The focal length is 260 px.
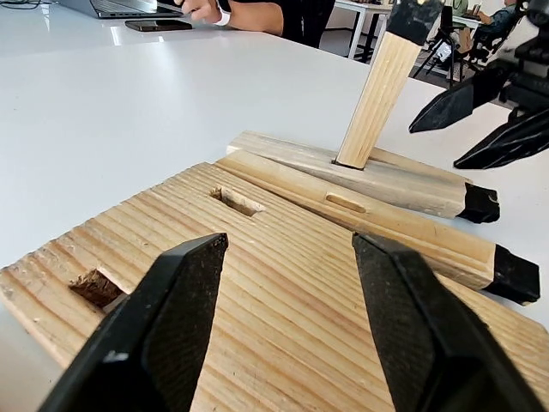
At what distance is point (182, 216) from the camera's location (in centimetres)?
16.4

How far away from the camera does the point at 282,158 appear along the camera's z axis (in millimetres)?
236

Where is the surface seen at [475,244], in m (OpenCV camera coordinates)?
(0.139, 0.016, 0.187)

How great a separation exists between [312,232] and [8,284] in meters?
0.157

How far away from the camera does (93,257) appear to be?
0.436 feet

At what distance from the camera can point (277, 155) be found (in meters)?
0.239

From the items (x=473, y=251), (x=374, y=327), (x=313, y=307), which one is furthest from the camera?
(x=473, y=251)

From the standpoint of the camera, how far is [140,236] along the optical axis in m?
0.147

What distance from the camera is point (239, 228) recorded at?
0.163m

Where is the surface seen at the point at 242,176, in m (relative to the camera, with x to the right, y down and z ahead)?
(-0.032, -0.037, 0.210)

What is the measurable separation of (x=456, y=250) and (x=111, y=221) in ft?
0.732

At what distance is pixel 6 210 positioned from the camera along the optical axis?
0.600ft

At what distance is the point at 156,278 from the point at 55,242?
4.52 inches

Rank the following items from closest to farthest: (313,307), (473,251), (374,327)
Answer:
(374,327), (313,307), (473,251)

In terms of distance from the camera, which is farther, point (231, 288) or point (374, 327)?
point (231, 288)

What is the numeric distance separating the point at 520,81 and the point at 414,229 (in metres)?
0.131

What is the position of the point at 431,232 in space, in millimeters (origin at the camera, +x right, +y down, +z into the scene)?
(108, 7, 189)

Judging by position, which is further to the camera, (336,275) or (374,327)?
(336,275)

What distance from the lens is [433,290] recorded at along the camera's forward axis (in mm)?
60

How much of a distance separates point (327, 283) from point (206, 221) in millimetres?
83

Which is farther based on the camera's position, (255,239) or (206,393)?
(255,239)

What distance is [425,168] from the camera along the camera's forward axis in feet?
0.867

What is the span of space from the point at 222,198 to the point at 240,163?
1.54 inches
